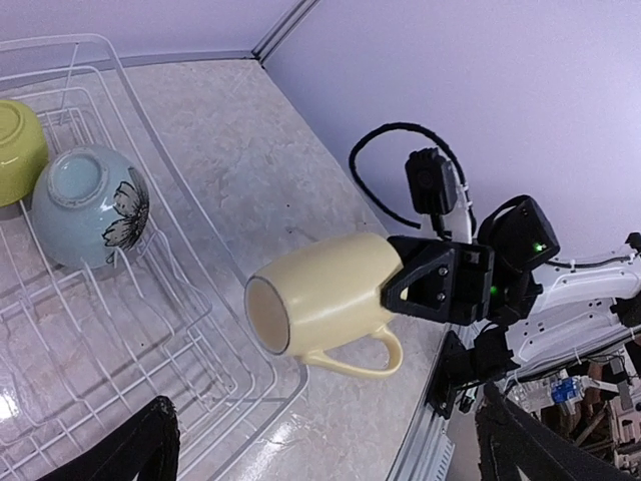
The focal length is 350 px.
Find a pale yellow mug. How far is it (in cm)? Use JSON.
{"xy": [312, 301], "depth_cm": 22.1}
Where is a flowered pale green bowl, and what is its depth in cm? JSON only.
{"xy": [90, 205], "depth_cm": 23.4}
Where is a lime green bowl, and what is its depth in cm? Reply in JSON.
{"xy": [23, 144], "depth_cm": 22.3}
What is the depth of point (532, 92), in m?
0.53
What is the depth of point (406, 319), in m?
0.62
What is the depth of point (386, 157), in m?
0.72
